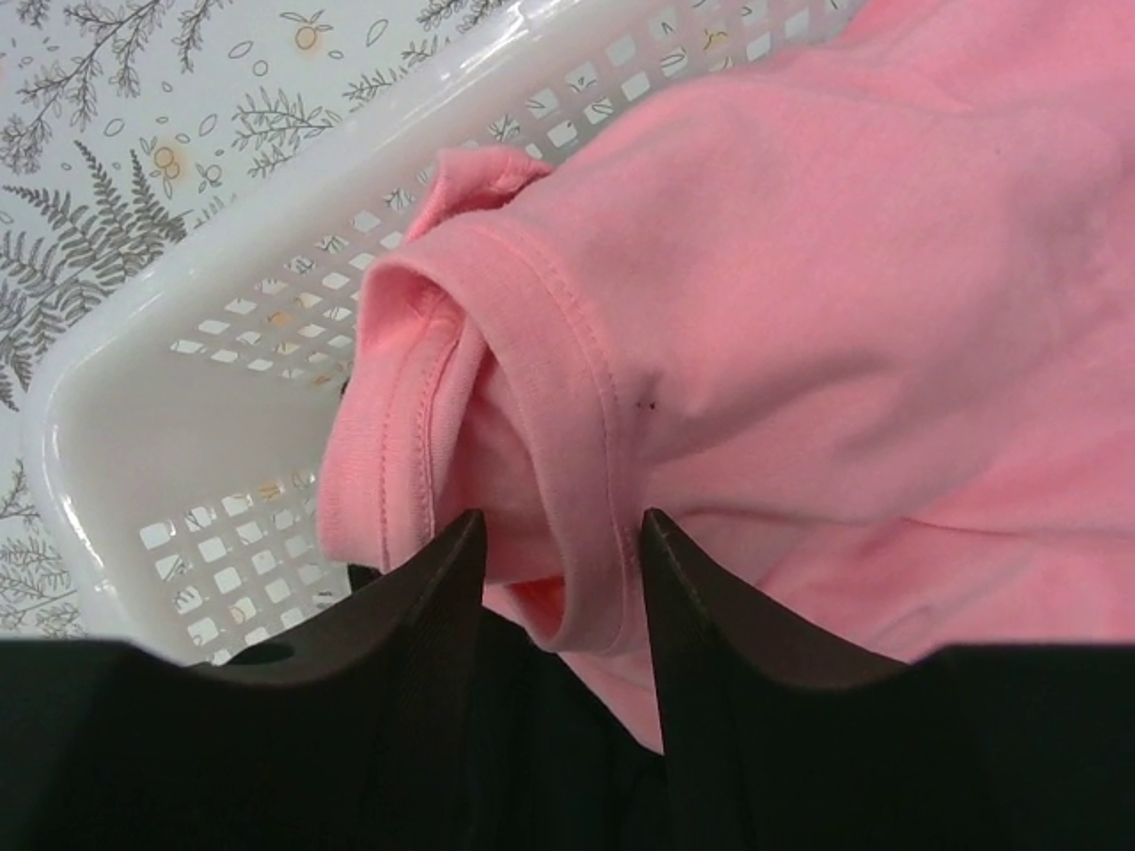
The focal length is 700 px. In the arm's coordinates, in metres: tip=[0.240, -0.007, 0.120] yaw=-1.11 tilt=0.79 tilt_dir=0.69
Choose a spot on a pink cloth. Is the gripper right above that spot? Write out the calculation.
Pink cloth: at (813, 314)
Spot straight below the gripper: (561, 523)
Error right in the picture ~ 0.051 m
Error up in the picture ~ 0.044 m
Picture right, in the arm's axes = (cos(yaw), sin(yaw)) = (cos(-1.11), sin(-1.11)) = (0.445, -0.896)
Picture up, in the arm's axes = (-sin(yaw), cos(yaw)) = (0.896, 0.445)
Move = error right * picture right + error up * picture up = 0.051 * (0.445, -0.896) + 0.044 * (0.896, 0.445) = (0.062, -0.026) m
New position = tip + move = (0.240, -0.007) + (0.062, -0.026) = (0.302, -0.033) m
Distance to move = sqrt(0.062**2 + (-0.026)**2) = 0.067 m
Lined up (within 0.02 m)? 0.067 >= 0.02, so no
